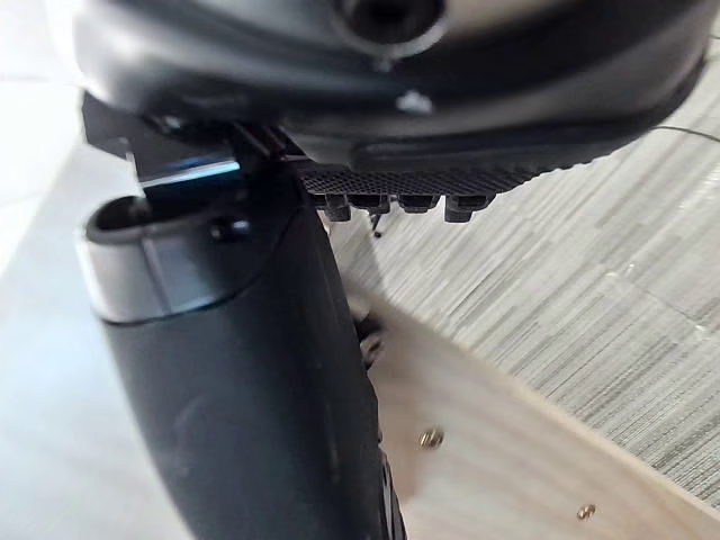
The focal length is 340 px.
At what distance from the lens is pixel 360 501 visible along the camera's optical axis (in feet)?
0.210

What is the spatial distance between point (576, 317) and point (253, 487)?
90.4cm

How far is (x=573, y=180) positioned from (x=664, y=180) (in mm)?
183

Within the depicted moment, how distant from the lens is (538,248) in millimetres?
890

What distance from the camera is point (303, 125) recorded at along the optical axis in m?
0.049

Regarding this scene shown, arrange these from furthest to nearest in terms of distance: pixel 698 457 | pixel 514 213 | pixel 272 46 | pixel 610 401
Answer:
pixel 514 213, pixel 610 401, pixel 698 457, pixel 272 46

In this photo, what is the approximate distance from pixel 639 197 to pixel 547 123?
94.8 cm

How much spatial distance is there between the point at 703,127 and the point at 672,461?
2.294ft

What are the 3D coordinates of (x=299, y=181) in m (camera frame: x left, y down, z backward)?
(0.013, -0.018, -0.064)

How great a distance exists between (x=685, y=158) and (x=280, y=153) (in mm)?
991

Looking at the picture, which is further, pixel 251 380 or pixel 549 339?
pixel 549 339

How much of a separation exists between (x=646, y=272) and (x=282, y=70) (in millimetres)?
929

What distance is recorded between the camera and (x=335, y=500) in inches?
2.27

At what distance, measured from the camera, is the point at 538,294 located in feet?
2.829

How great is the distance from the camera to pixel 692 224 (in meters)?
0.701

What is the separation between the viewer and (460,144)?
0.176 ft

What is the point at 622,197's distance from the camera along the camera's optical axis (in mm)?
796

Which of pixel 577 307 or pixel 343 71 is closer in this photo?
pixel 343 71

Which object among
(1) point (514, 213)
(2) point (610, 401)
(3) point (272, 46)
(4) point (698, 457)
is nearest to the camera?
(3) point (272, 46)

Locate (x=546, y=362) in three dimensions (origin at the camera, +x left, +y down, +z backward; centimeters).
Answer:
(-43.0, 21.3, -82.0)

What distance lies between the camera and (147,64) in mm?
44

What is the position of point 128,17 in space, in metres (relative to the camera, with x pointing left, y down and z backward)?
(0.030, -0.032, -0.042)

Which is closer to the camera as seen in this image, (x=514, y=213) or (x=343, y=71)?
(x=343, y=71)
